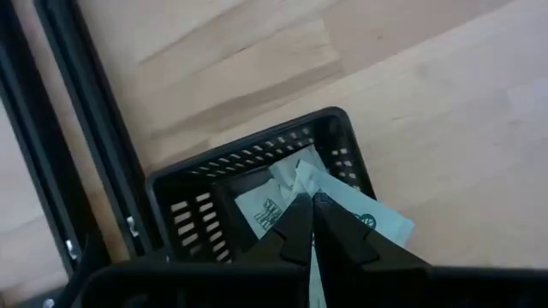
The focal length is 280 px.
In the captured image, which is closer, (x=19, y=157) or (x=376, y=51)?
(x=376, y=51)

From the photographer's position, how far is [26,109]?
8.31 inches

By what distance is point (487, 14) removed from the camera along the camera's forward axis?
0.170m

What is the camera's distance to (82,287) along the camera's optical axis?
192 mm

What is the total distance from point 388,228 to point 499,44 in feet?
0.481

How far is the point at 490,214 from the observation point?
6.78 inches

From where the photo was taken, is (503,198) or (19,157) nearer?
(503,198)

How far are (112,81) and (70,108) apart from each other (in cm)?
4.4

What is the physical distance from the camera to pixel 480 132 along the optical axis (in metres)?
0.172

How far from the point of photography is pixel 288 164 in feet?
0.596

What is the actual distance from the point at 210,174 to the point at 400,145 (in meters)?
0.125

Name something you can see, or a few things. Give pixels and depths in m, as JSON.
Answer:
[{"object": "black bin", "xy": [183, 205], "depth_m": 0.169}]

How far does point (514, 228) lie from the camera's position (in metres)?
0.170

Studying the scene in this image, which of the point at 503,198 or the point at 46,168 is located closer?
the point at 503,198

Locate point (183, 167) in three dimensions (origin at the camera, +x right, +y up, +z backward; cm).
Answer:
(-5.0, -0.5, -14.8)

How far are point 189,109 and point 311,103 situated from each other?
0.089 meters

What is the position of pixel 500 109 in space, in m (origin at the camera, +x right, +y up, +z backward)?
(0.139, 0.029, -0.170)

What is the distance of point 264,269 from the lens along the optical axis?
35 mm
